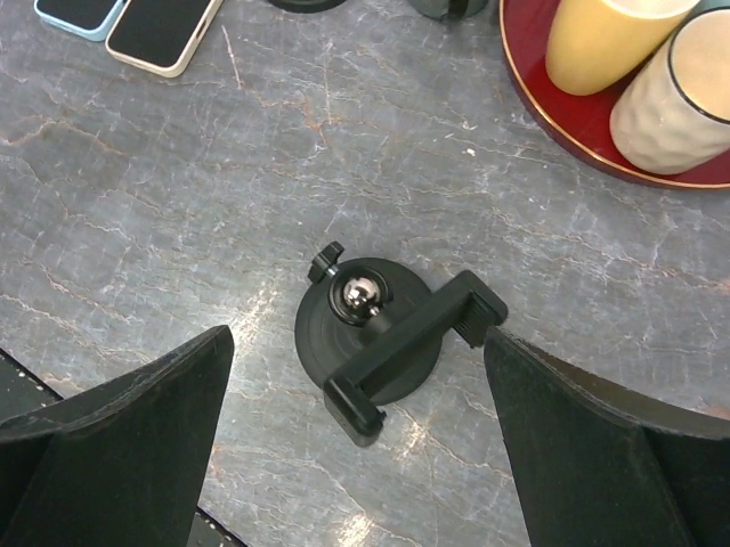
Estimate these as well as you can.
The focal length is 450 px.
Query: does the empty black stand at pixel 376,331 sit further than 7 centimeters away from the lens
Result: Yes
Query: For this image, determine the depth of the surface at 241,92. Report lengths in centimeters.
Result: The depth is 39.2 centimeters.
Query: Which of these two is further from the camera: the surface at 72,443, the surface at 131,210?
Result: the surface at 131,210
